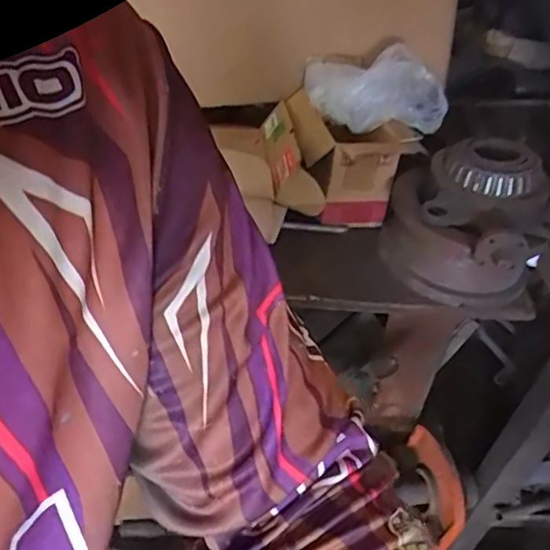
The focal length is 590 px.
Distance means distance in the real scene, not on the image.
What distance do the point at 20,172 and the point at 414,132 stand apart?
79.5cm

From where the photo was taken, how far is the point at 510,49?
121.5 centimetres

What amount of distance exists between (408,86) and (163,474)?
0.705 m

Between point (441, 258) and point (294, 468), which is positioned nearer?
point (294, 468)

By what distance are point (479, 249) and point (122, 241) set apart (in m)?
0.586

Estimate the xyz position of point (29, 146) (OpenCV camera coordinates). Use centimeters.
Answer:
(-7.4, -3.9, 17.7)

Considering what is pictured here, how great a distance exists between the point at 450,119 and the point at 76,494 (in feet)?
2.809

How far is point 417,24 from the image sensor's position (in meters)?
0.886

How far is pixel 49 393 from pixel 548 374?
0.857 metres

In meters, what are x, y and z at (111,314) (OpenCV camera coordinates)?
(-0.058, 0.014, 0.206)

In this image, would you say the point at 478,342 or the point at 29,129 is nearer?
the point at 29,129

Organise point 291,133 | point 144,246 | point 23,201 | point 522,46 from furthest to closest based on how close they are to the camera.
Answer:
point 522,46 > point 291,133 > point 144,246 > point 23,201

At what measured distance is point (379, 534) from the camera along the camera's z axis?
0.775ft

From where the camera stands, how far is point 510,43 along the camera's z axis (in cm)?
122.2

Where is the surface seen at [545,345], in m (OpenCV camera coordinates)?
(0.471, 0.122, 1.020)

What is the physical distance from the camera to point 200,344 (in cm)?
22.7

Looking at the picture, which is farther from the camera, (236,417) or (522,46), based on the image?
(522,46)

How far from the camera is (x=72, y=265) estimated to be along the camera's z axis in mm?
187

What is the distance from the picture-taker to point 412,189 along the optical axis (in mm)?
812

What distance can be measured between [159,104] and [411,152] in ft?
2.225

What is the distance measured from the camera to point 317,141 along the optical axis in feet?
2.744

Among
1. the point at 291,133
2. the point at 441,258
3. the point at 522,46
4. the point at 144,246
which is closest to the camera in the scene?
the point at 144,246

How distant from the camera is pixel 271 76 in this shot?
922mm
